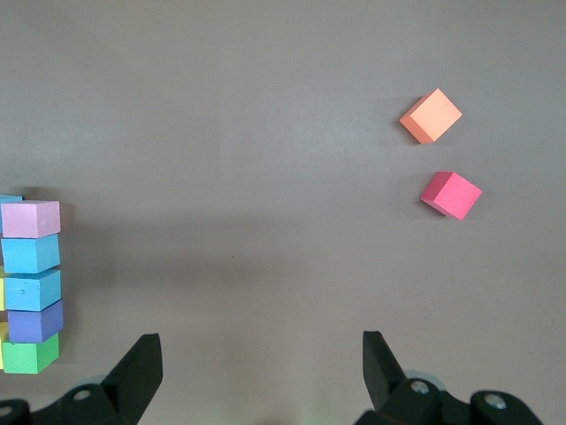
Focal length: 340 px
Q: Nudge the light blue block located at (26,256) a little leftward in the picture: are the pink block located at (448,194) and the light blue block located at (26,256) then further apart or closer together?
A: Further apart.
Q: If someone at the camera is told to take the leftmost of the two, which do they pick, the pink block located at (448,194) or the light blue block located at (26,256)?
A: The light blue block.
Q: Does the orange block located at (433,115) fall inside the left half of the frame?
A: No.
Q: Which side of centre, left or right, is the only one the orange block located at (433,115) is absent from?
A: Left.
